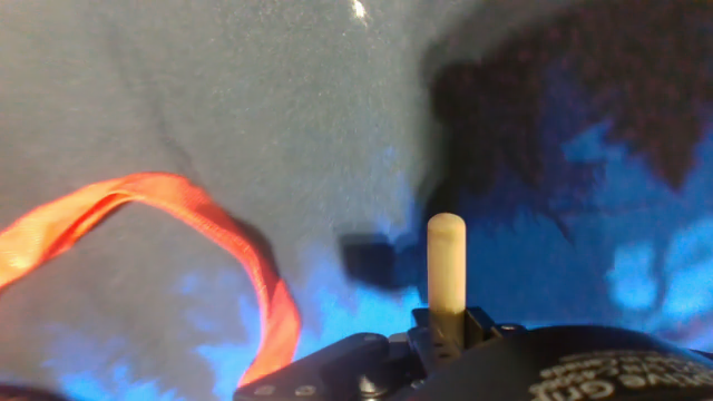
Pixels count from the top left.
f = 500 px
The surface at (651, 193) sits 24.2 centimetres from the camera.
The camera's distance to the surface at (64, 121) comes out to 24.2 centimetres.
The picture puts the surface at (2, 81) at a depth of 23.5 centimetres.
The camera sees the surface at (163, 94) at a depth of 23.5 centimetres.
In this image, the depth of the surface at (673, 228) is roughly 24.8 centimetres.
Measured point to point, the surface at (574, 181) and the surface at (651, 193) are 3.7 centimetres apart.
